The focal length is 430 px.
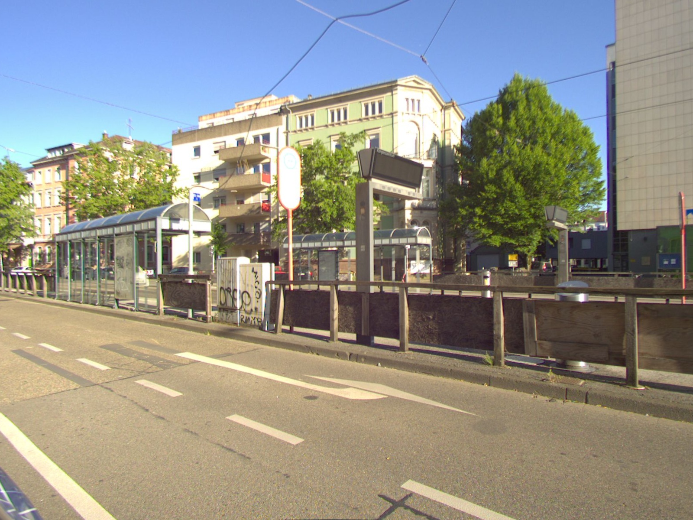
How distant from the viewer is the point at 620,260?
1825 inches

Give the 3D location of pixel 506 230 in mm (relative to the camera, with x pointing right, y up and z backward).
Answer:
(11228, 2044, -30734)

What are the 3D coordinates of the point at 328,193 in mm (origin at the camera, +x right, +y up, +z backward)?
(-1309, 4648, -31179)

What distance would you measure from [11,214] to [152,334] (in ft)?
189

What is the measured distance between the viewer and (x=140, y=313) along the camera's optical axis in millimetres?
12046

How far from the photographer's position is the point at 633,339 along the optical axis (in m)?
4.67

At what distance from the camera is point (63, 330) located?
975 centimetres

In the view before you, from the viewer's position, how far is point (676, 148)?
3201 cm

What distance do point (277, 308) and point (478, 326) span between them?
12.9 ft

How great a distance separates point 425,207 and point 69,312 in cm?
2690

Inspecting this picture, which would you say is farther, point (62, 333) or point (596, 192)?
point (596, 192)

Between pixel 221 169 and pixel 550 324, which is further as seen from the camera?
pixel 221 169

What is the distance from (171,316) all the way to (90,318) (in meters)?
2.75

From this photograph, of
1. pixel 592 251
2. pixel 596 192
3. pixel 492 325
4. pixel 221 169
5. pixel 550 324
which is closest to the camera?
pixel 550 324

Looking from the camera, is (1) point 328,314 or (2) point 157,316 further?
(2) point 157,316

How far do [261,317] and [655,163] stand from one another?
35.5 m

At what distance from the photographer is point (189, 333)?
9.19m

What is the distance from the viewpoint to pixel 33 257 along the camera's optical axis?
195ft

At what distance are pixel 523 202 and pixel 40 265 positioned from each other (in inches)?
2431

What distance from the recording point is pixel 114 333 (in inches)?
369

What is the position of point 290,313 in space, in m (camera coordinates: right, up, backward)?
(-1.08, -0.99, -8.22)

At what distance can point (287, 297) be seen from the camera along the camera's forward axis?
830 centimetres

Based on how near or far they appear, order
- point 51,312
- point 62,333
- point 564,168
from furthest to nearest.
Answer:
point 564,168, point 51,312, point 62,333
